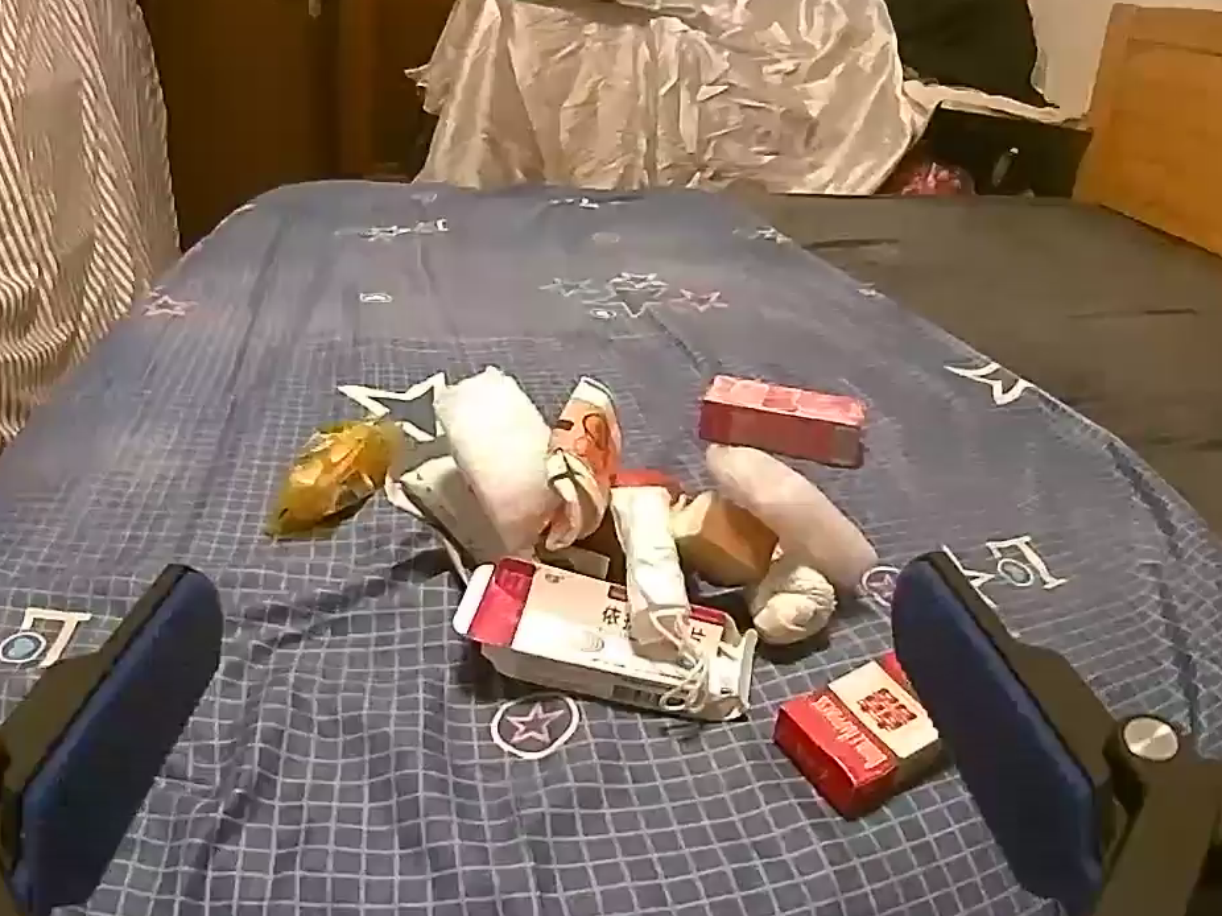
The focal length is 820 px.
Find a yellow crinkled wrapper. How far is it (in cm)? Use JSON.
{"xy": [331, 471], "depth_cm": 46.5}
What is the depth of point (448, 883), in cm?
24.4
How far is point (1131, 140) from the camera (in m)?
1.452
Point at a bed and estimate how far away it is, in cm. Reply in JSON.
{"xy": [356, 900], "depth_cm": 23.3}
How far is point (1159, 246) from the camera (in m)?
1.270
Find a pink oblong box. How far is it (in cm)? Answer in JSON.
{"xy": [781, 417], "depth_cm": 58.5}
